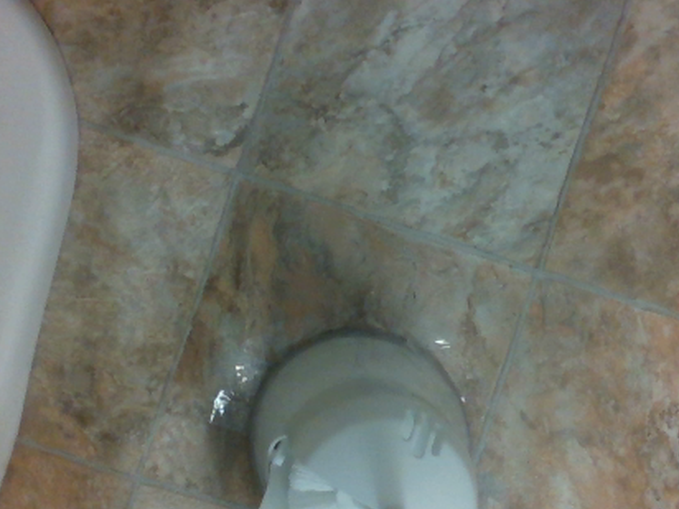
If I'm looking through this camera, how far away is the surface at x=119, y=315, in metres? 0.629 metres
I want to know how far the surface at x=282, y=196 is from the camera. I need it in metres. 0.634 metres
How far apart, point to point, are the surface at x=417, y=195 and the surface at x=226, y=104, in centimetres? 13.4 centimetres
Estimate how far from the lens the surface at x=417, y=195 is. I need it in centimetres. 64.0 centimetres
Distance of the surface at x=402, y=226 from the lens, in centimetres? 64.0 centimetres
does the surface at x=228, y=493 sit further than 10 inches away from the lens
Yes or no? Yes
